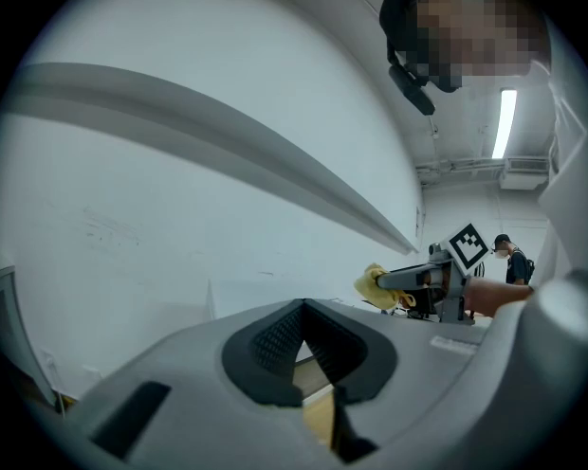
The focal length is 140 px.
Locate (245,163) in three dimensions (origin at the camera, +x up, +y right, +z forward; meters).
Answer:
(0.295, -0.203, 0.538)

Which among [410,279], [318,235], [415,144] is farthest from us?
[415,144]

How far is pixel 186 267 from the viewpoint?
43.3cm

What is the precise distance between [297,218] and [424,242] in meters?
3.480

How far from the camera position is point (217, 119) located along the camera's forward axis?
38.4 cm

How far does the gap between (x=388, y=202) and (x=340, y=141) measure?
2.432 ft

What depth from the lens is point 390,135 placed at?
120.7cm

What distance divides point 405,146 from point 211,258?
9.502 ft

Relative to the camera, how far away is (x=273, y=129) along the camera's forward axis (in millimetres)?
418

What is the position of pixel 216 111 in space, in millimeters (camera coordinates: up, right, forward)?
(400, -254, 344)

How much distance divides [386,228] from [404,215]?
1.353ft

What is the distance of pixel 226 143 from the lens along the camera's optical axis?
0.483 m

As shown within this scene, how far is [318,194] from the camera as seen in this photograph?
0.789 metres

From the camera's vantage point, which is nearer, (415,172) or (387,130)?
(387,130)

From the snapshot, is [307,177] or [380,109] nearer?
[307,177]

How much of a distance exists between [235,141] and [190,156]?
190 millimetres

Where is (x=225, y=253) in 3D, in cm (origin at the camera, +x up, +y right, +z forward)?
(-7.1, -26.2, 51.5)

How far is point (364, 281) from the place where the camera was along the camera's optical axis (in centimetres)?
24.5

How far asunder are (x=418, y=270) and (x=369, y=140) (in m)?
1.069

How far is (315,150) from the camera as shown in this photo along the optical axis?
537 mm

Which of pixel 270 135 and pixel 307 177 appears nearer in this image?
pixel 270 135

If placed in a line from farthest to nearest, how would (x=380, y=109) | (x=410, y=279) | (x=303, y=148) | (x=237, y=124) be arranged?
1. (x=380, y=109)
2. (x=303, y=148)
3. (x=237, y=124)
4. (x=410, y=279)

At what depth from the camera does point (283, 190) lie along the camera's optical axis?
2.142ft
